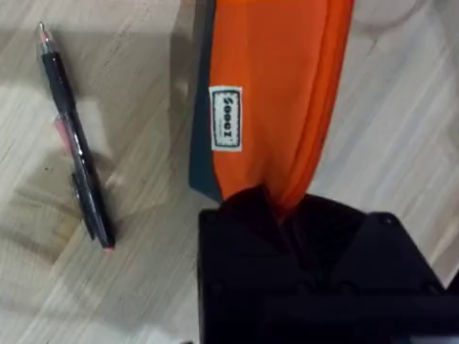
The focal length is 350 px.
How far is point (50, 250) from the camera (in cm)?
23.3
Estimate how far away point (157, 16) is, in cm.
22.8
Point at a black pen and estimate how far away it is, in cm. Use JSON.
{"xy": [76, 152], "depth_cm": 22.0}
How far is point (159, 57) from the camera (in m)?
0.23
